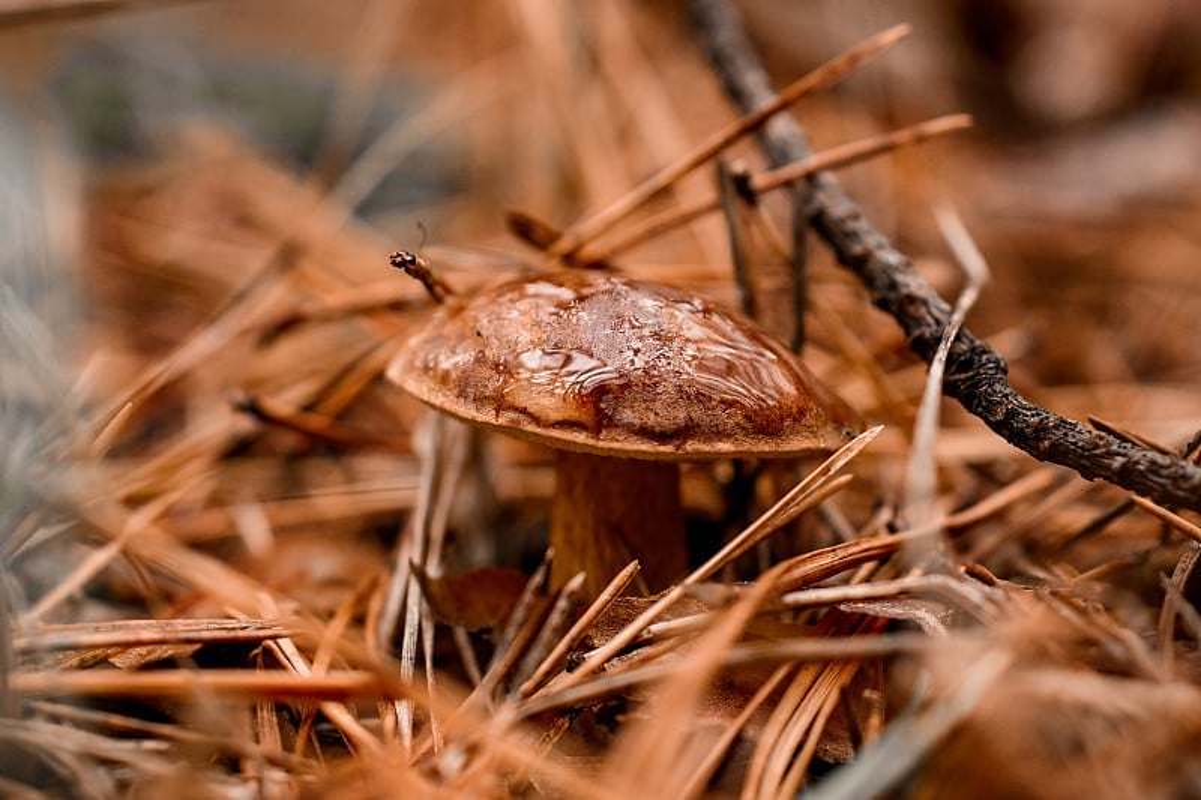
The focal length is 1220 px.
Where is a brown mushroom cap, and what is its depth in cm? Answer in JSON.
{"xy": [617, 374], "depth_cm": 11.6}
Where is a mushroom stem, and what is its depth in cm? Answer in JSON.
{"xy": [616, 520], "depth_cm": 13.7}
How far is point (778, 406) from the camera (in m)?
0.119
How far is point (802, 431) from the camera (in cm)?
12.0
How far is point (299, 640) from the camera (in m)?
0.124
